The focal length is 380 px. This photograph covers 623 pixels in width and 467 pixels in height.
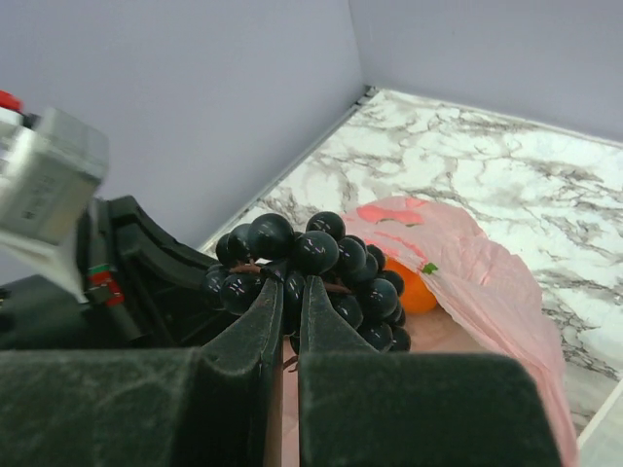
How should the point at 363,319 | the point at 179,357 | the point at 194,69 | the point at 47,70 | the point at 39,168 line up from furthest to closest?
1. the point at 194,69
2. the point at 47,70
3. the point at 363,319
4. the point at 39,168
5. the point at 179,357

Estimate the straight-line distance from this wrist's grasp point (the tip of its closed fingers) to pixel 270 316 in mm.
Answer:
49

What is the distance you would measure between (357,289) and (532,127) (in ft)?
1.96

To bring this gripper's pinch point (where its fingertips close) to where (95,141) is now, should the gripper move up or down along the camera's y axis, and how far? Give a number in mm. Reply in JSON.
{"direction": "up", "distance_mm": 58}

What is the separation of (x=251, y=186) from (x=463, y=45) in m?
0.44

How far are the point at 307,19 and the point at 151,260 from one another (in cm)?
62.8

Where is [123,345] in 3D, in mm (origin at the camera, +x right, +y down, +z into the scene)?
(-99, 57, 196)

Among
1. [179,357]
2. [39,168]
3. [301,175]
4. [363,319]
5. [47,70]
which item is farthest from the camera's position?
[301,175]

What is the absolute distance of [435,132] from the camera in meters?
0.67

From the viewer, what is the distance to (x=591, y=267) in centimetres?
45.5

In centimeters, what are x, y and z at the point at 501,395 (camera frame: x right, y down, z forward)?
(1.5, 1.3, 3.1)

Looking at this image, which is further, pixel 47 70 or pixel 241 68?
pixel 241 68

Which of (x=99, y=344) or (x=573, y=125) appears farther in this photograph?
(x=573, y=125)

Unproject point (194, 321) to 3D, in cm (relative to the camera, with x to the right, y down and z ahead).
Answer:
(-7.1, 5.1, 22.7)

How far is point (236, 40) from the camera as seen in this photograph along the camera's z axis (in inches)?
23.42

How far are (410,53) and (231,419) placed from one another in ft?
2.54

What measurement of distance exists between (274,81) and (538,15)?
411mm

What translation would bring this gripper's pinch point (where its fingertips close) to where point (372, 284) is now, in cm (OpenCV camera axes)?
(3.2, 0.2, 1.8)

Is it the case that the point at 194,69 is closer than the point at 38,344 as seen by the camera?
No

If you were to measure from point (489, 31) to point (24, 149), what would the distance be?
0.65 meters

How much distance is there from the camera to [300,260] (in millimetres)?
147

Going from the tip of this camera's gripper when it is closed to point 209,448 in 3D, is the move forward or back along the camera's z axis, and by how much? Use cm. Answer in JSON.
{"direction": "back", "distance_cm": 10.8}

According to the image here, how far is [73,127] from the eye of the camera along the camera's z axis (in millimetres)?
149

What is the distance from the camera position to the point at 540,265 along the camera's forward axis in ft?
1.56

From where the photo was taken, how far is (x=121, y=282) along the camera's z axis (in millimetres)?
176

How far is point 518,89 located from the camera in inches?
24.09

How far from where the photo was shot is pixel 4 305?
0.18 meters
